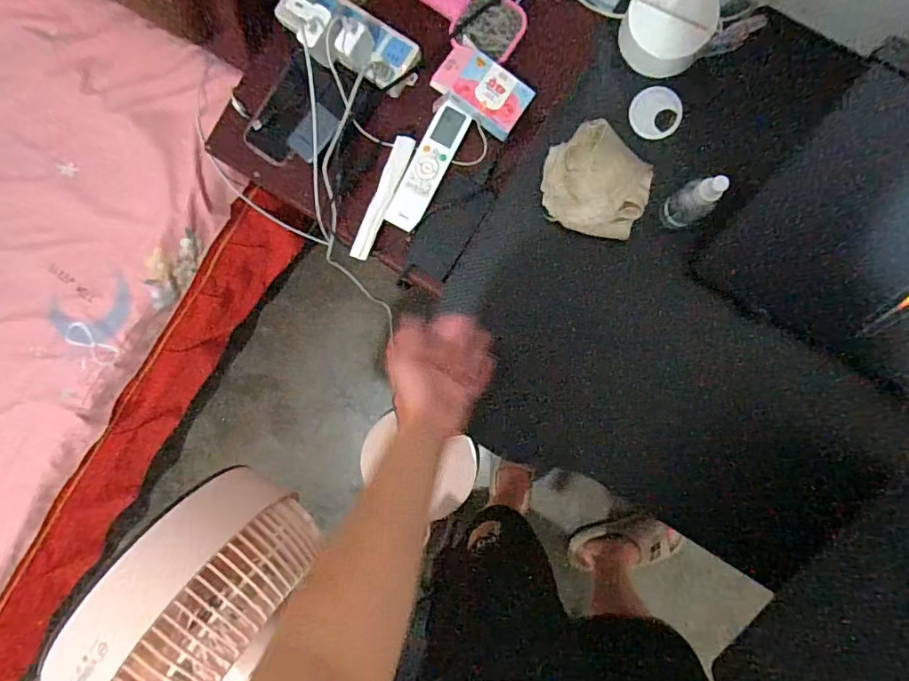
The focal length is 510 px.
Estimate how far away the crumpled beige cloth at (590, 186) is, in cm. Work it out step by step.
Edges: (602, 118), (602, 238)
Real span across the line of sight ≈ 13.4 cm
Span in pixels = 238 - 118 = 120 px
Distance from the camera = focal length * real span / span in pixels = 510 * 13.4 / 120 = 57.0 cm
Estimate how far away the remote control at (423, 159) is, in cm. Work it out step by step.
Edges: (458, 106), (395, 227)
Real span across the line of sight ≈ 19.0 cm
Span in pixels = sqrt((458 - 395)^2 + (227 - 106)^2) = 136 px
Distance from the camera = focal length * real span / span in pixels = 510 * 19.0 / 136 = 71.2 cm
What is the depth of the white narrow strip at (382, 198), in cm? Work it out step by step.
Edges: (408, 136), (357, 259)
Real span across the line of sight ≈ 19.0 cm
Span in pixels = sqrt((408 - 357)^2 + (259 - 136)^2) = 133 px
Distance from the camera = focal length * real span / span in pixels = 510 * 19.0 / 133 = 72.9 cm
